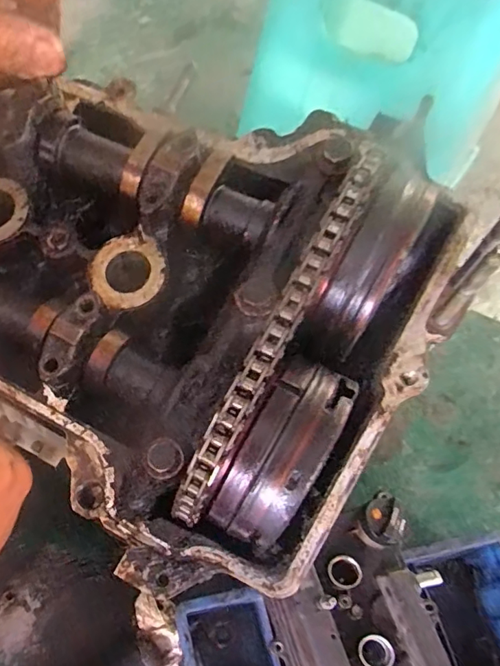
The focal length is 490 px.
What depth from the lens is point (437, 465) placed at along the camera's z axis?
2.565 feet

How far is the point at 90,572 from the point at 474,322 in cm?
75.0

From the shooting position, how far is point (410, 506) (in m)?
0.73

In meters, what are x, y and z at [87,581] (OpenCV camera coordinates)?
(-0.233, 0.359, 0.613)

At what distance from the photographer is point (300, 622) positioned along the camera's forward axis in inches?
19.84

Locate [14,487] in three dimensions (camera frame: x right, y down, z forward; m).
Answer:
(-0.105, 0.069, 0.192)

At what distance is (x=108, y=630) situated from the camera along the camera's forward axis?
0.57 meters

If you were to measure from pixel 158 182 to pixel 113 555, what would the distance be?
0.56 meters

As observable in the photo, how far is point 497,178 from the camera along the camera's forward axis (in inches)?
40.59

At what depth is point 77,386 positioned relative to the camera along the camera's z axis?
23.0 centimetres

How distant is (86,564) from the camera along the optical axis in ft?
2.05

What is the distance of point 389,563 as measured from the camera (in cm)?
54.0

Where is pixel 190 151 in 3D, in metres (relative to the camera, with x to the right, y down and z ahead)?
(-0.034, -0.083, 0.266)

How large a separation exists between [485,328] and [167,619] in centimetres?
70.3

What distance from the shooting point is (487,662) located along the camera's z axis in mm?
585
